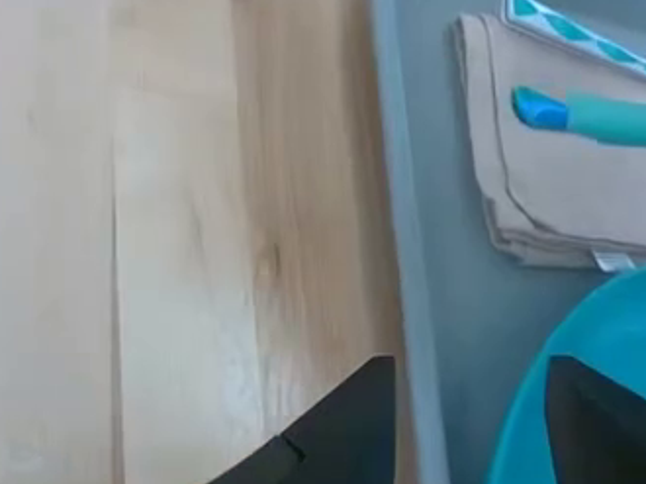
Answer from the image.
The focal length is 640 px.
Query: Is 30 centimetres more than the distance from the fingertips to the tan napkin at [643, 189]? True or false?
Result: True.
